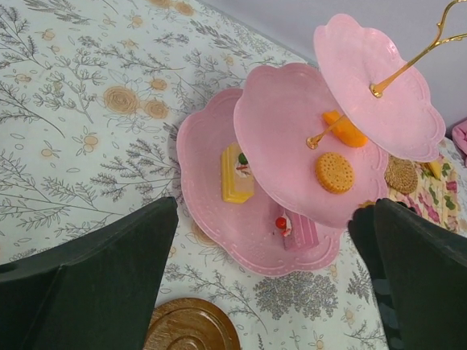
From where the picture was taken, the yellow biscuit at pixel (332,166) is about 37.5 cm away.
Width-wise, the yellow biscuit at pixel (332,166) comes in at 4.8 cm.
